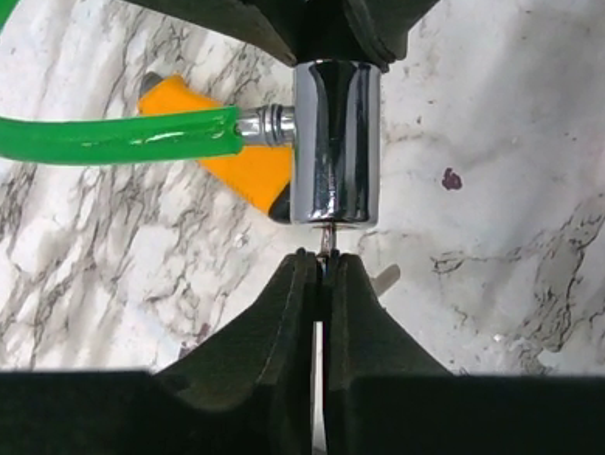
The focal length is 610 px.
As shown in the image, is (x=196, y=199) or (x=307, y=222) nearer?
(x=307, y=222)

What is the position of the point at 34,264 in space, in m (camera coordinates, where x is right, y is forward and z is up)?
(-0.155, 0.367, -0.021)

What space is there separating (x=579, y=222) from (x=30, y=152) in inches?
7.16

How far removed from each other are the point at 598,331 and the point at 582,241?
3.2 centimetres

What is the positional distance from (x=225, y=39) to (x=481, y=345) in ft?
0.65

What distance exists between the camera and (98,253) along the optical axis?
34.0 centimetres

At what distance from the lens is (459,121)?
24.2 cm

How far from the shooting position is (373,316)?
0.10 m

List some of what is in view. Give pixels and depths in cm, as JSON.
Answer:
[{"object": "tiny silver key", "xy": [328, 236], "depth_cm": 14.9}]

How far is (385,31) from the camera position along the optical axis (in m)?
0.12

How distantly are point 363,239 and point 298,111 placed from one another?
0.391ft

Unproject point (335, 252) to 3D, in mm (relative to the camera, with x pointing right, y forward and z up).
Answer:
(8, 142, -6)

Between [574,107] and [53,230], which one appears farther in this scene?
[53,230]

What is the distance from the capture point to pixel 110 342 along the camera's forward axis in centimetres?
32.6

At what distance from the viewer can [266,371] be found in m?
0.08

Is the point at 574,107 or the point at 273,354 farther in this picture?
the point at 574,107

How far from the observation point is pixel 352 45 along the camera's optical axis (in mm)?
140

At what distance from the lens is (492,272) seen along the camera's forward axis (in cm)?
22.7
